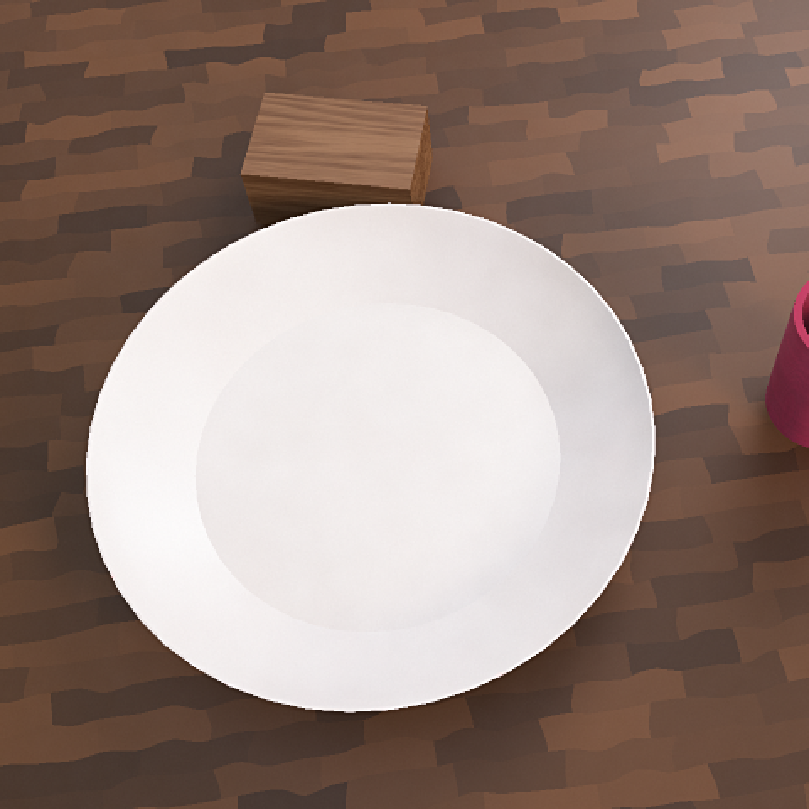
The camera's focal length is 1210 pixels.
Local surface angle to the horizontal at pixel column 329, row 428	0 degrees
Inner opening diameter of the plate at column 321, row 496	9.0 inches
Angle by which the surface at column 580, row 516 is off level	31 degrees
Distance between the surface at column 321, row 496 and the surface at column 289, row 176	6.0 inches
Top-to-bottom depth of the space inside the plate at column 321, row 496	1.0 inches
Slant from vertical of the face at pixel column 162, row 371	57 degrees
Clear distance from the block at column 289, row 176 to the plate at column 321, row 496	0.2 inches
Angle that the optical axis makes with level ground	61 degrees
